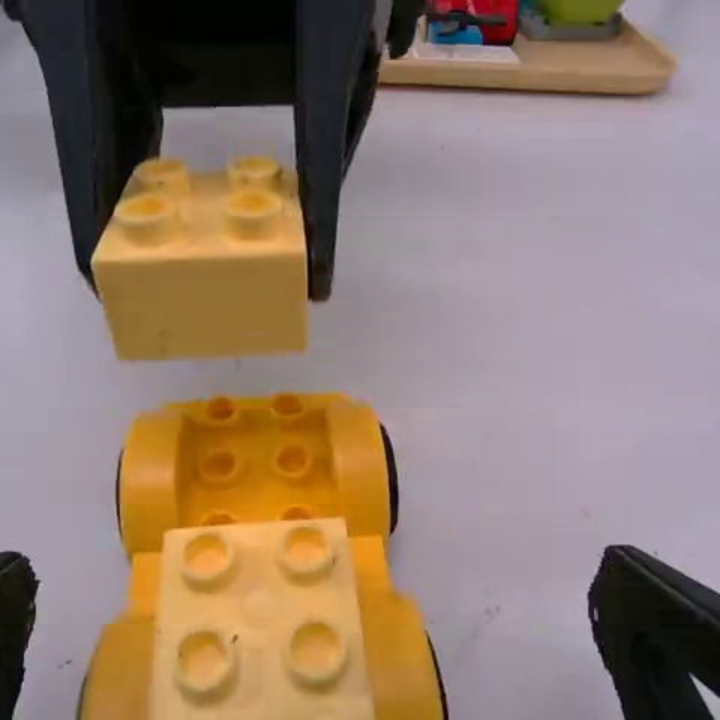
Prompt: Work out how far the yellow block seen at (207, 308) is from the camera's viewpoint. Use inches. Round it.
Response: About 4in from the camera.

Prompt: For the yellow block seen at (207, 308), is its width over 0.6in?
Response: Yes

